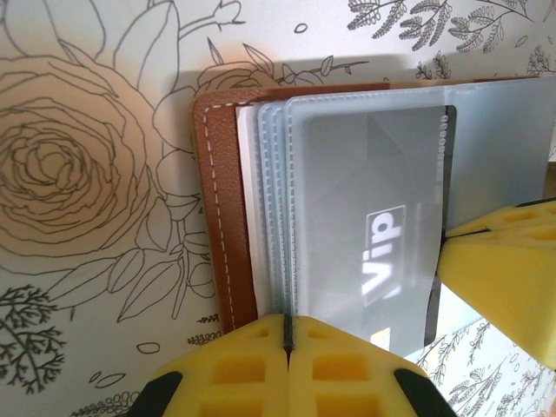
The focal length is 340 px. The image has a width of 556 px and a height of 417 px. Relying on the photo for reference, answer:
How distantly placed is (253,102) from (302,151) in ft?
0.052

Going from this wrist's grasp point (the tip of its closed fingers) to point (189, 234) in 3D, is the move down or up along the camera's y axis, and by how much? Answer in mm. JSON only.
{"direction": "up", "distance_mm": 28}

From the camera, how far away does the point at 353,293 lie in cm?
9.8

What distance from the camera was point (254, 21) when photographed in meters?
0.081

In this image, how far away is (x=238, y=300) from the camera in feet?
0.281

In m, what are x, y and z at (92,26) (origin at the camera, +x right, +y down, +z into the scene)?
(-0.036, -0.035, 0.064)

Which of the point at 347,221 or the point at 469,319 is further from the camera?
the point at 469,319

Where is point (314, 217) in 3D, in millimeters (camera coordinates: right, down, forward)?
(8, 2, 85)

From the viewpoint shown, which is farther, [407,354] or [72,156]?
[407,354]

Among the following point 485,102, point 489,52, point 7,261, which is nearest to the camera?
point 7,261

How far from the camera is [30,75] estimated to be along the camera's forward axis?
6.0 cm

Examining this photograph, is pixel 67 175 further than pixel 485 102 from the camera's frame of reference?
No

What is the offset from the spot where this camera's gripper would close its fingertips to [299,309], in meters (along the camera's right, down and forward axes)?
(0.003, -0.007, -0.003)

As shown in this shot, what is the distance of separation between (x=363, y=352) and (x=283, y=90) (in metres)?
0.063

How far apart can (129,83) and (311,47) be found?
4.8 centimetres

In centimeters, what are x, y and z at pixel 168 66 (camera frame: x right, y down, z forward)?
(-2.4, -3.1, 7.2)

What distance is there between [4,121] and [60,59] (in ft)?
0.048

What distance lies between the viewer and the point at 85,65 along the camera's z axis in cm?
6.4

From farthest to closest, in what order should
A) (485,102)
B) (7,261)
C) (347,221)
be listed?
(485,102) → (347,221) → (7,261)

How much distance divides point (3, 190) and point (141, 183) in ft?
0.078

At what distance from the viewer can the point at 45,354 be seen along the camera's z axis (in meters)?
0.069

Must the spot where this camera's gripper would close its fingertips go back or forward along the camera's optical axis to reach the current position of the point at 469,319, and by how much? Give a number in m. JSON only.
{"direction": "forward", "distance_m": 0.053}

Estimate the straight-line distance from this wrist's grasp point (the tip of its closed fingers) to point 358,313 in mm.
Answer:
23

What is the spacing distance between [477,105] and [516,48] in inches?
2.50

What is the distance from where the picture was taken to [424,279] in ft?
0.374

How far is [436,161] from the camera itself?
104 millimetres

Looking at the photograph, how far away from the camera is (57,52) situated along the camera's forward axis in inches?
2.42
